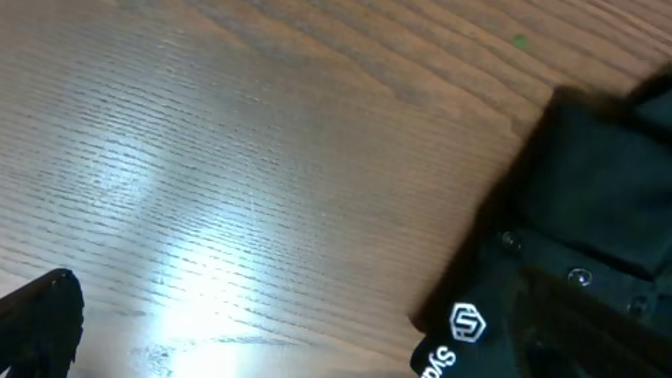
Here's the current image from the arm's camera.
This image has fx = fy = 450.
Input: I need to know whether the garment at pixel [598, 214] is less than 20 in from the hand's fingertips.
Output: Yes
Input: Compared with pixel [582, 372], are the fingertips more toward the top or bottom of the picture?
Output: Top
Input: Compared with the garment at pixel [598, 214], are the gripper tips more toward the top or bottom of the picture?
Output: Bottom
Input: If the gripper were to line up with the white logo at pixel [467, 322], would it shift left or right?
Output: right
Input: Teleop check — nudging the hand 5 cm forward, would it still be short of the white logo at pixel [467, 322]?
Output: Yes
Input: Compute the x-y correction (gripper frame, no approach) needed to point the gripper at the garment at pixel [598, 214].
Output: 7.3 in to the right / 3.3 in down
